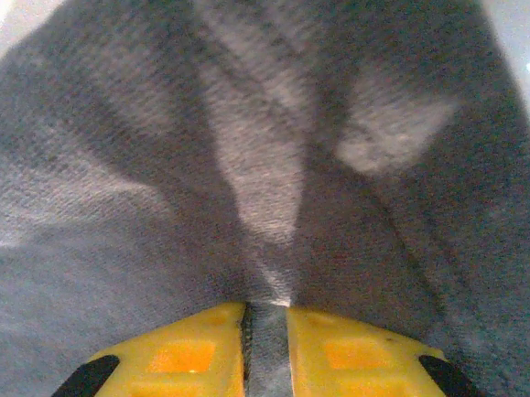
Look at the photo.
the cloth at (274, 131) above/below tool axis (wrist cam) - Up: 5.3 centimeters.
